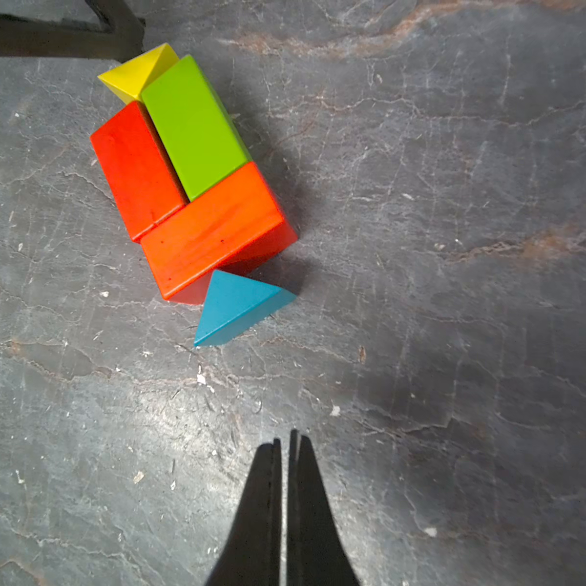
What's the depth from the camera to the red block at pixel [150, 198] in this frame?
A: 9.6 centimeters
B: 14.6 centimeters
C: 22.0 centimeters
B: 14.6 centimeters
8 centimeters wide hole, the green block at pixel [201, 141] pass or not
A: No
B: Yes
B: Yes
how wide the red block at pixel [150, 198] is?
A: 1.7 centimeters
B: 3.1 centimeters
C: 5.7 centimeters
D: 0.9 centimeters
B: 3.1 centimeters
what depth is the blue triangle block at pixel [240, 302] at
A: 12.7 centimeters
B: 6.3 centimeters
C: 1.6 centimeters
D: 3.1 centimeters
A: 12.7 centimeters
